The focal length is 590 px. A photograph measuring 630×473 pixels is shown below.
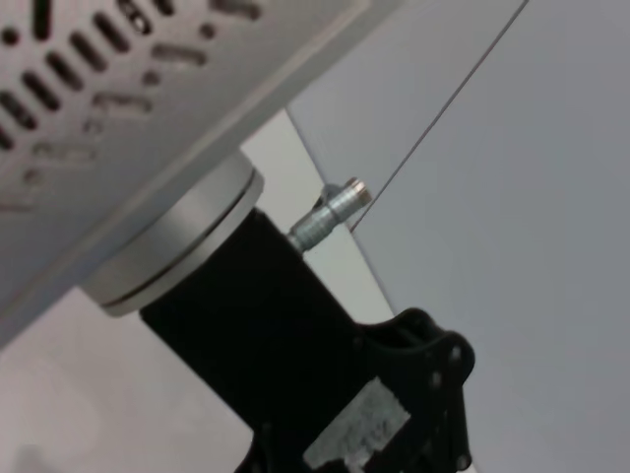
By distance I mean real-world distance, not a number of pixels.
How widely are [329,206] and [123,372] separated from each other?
0.696ft

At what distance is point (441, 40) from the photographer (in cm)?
50.0

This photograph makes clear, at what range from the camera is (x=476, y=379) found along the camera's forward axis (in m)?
0.465

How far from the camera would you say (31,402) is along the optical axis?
0.287 meters

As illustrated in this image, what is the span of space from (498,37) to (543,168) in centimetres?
11.0

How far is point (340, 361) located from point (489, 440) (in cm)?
34.5

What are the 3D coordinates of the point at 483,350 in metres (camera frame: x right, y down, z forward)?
(0.124, 0.086, 0.460)

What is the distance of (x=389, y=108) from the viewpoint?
54.7 cm

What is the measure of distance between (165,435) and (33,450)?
64 millimetres

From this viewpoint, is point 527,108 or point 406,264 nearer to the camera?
point 527,108

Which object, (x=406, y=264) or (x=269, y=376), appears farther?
(x=406, y=264)

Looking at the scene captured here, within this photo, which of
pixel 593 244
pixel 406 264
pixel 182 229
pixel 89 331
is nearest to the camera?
pixel 182 229

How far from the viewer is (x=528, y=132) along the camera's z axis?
0.432 m

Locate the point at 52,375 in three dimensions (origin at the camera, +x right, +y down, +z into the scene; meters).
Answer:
(-0.134, 0.069, 0.300)

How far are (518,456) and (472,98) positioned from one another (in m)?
0.273

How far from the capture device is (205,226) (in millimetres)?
127

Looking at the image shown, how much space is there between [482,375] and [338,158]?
0.262m

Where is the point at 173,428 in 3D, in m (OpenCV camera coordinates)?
(-0.079, 0.101, 0.319)

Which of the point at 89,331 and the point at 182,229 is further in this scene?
the point at 89,331

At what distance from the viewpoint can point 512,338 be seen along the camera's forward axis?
1.444ft

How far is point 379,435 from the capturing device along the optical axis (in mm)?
163

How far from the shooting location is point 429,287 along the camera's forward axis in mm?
506

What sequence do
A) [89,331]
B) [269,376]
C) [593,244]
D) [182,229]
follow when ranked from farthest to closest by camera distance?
[593,244]
[89,331]
[269,376]
[182,229]
